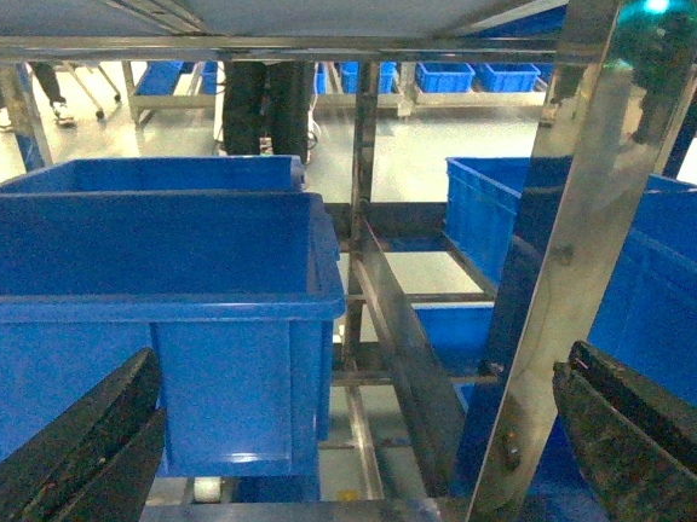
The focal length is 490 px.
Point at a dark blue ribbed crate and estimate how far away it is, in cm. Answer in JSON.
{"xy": [270, 172], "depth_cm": 98.3}
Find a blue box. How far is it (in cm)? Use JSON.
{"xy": [52, 323], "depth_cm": 35.5}
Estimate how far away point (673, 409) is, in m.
0.08
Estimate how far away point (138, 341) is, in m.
0.36
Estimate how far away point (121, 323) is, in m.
0.36
